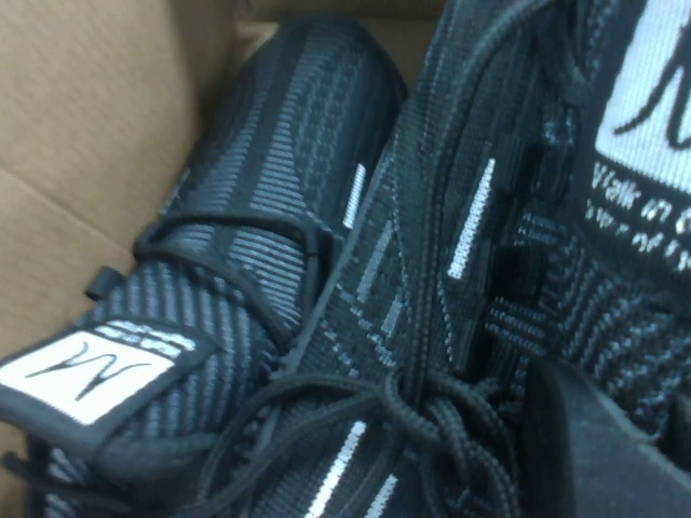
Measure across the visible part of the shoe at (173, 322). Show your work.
Real span ≈ 17.4 cm
Opposite edges: (37, 489), (389, 60)
Span in the image = √((389 - 37)² + (489 - 60)²) = 555 px
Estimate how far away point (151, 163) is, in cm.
24.2
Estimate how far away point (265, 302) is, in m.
0.172
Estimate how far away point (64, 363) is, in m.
0.138
